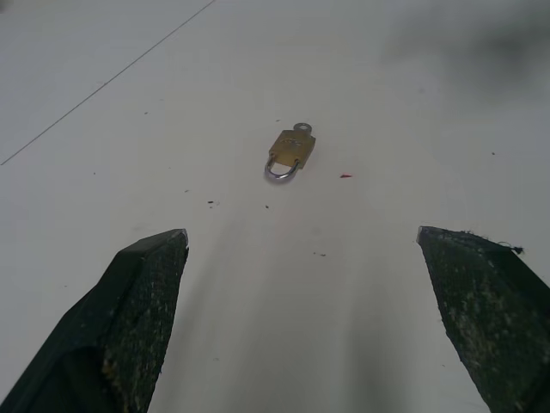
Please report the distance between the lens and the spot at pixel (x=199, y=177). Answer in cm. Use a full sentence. The z-distance from the camera to the spot at pixel (x=199, y=177) is 21.2 cm.
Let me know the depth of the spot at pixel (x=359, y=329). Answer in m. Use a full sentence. From where the picture was taken, the spot at pixel (x=359, y=329) is about 0.148 m away.
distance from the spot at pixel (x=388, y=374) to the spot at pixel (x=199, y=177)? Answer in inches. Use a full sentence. From the spot at pixel (x=388, y=374) to the spot at pixel (x=199, y=177) it is 5.8 in.
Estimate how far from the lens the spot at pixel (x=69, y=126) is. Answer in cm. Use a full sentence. The range from the camera to the spot at pixel (x=69, y=126) is 25.7 cm.
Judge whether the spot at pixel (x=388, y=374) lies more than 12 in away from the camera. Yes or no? No.
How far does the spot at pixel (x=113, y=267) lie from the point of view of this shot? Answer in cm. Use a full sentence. The spot at pixel (x=113, y=267) appears at a camera distance of 7.2 cm.
